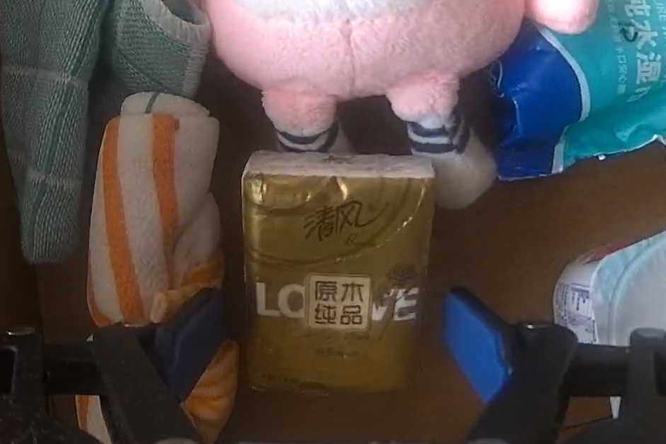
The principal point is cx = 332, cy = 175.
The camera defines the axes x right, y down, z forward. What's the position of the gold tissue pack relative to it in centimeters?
(0.0, 2.5, 13.3)
